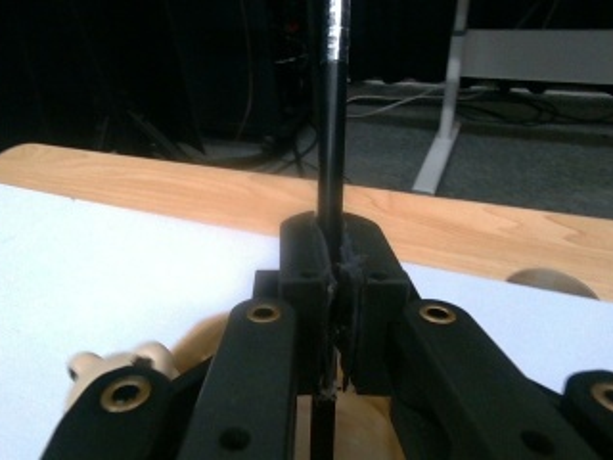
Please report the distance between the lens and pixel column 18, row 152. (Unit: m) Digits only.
0.455
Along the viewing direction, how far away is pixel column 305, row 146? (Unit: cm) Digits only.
159.6
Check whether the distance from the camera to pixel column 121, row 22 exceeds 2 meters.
No.
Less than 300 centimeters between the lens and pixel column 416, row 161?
Yes.
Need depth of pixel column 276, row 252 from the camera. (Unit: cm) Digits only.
26.6
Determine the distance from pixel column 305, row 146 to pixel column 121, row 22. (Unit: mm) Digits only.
737
